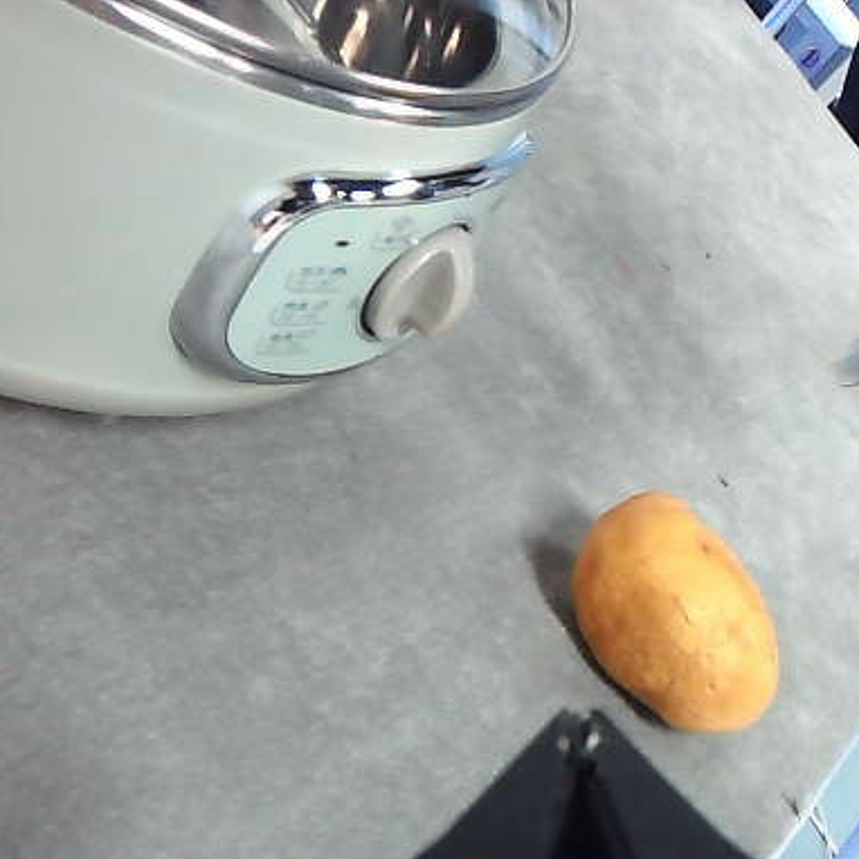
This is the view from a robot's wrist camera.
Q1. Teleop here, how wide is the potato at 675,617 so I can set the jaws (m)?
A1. 0.062 m, roughly.

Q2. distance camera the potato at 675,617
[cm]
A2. I'd say 34.7 cm.

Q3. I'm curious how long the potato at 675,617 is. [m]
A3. Somewhere around 0.089 m.

